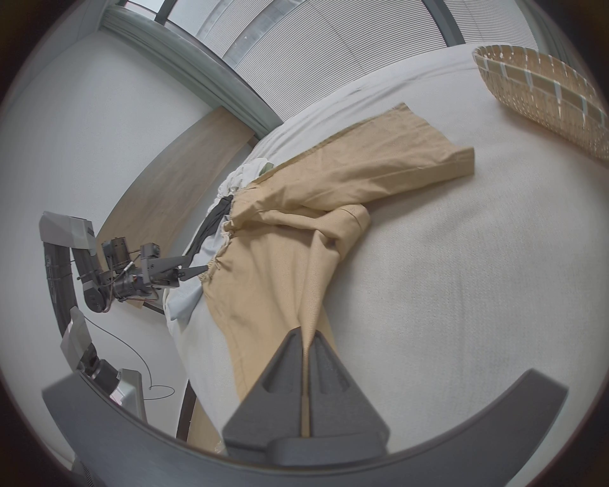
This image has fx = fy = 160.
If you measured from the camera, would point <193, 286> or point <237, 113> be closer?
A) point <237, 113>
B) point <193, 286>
B)
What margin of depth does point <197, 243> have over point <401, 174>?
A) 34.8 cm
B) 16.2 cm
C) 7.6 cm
A)
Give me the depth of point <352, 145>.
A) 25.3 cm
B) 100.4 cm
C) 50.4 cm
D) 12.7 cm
A)
